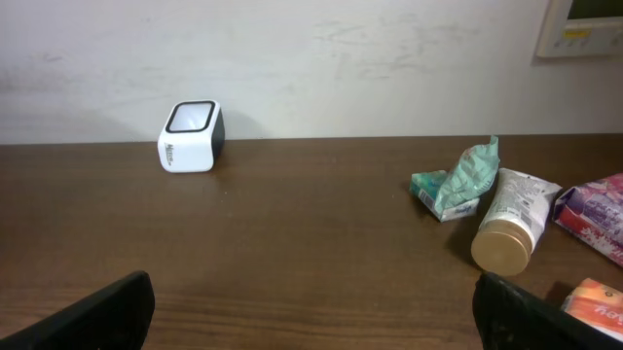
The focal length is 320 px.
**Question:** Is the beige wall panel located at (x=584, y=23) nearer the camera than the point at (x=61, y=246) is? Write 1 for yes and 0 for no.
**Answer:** 0

